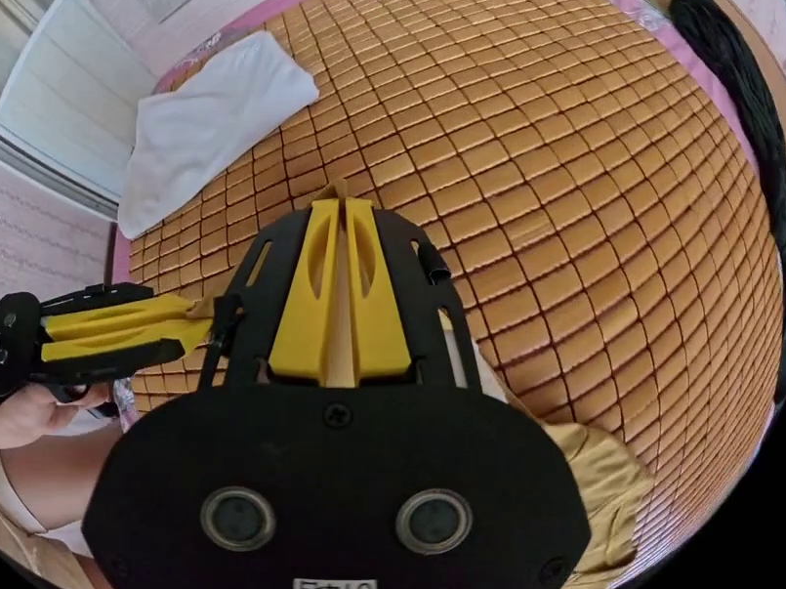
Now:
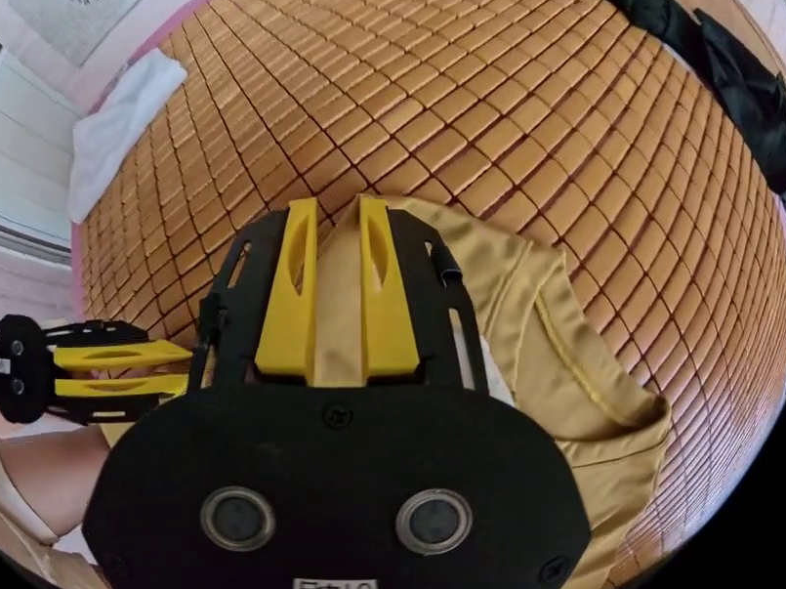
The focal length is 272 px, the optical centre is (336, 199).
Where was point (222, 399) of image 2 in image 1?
on the gripper
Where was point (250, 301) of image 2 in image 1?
on the gripper
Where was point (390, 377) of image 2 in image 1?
on the gripper
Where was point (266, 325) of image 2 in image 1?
on the gripper
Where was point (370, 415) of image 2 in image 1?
on the gripper
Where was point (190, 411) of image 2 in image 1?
on the gripper
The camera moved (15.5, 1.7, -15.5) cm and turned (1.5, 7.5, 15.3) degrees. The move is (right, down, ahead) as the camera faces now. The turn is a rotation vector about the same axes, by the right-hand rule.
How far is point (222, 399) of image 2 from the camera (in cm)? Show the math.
In image 1: it moves with the camera, so can't triangulate
Depth ~ 4.5 cm
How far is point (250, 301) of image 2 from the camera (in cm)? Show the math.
In image 1: it moves with the camera, so can't triangulate
Depth ~ 7.3 cm
